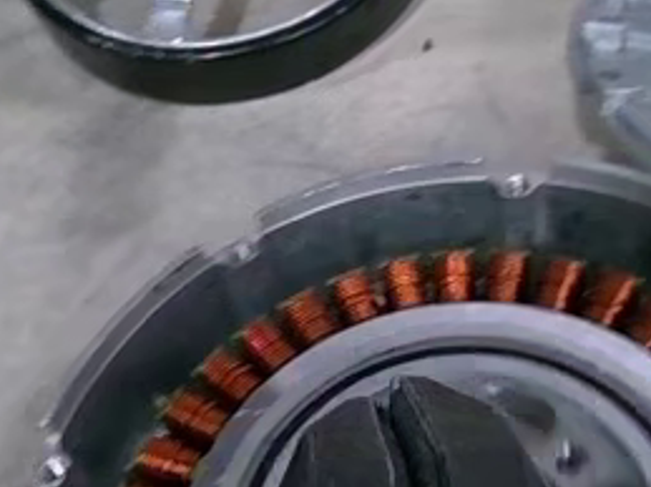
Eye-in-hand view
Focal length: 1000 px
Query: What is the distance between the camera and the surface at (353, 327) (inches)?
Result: roughly 4.9 inches
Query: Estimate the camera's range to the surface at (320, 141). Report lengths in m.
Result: roughly 0.177 metres
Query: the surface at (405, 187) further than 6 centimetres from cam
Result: yep
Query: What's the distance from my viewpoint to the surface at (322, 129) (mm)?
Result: roughly 179 millimetres
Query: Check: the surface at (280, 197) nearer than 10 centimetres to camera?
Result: nope
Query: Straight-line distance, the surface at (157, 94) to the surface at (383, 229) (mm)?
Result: roughly 70 millimetres
